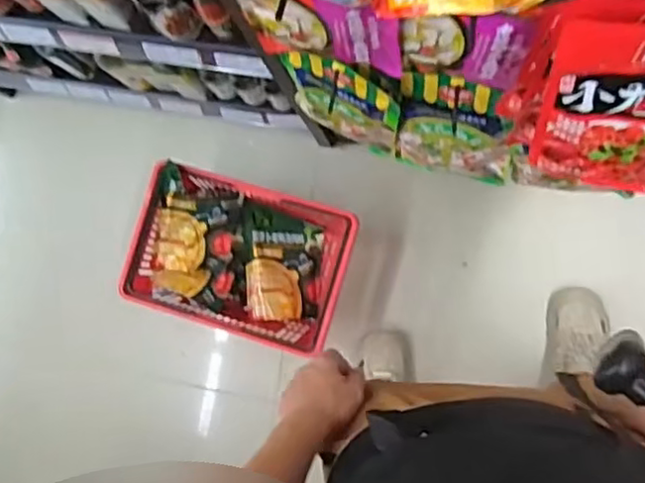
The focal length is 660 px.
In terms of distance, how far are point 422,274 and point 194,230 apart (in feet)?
1.62

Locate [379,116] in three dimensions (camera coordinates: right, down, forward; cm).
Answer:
(8.0, -17.5, 92.5)

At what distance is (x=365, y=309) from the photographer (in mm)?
1433

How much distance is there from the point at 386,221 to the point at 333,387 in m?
0.80

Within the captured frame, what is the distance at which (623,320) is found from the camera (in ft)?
4.47

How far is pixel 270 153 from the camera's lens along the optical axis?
146.4 centimetres

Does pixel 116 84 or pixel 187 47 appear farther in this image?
pixel 116 84

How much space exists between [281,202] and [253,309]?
231 millimetres

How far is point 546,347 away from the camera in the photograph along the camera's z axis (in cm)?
134.7

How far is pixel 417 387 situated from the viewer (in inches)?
28.17

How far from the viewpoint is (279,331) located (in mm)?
1342

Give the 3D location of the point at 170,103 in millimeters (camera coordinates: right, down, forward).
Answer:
(-316, -288, 1382)

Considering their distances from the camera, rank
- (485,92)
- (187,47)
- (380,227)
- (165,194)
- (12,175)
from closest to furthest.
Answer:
(485,92)
(187,47)
(165,194)
(380,227)
(12,175)

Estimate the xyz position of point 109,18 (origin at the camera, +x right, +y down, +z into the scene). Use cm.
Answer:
(-31.6, -33.1, 98.1)

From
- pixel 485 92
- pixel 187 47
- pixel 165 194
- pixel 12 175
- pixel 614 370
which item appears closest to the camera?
pixel 614 370

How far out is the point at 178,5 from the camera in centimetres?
94.3

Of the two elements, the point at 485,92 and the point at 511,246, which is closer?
the point at 485,92

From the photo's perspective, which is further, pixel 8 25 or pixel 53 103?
pixel 53 103

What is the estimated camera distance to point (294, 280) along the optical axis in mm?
1396

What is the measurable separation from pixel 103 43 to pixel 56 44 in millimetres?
77

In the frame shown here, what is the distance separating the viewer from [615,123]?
614mm

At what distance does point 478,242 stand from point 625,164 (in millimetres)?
764

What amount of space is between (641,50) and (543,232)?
2.985 ft
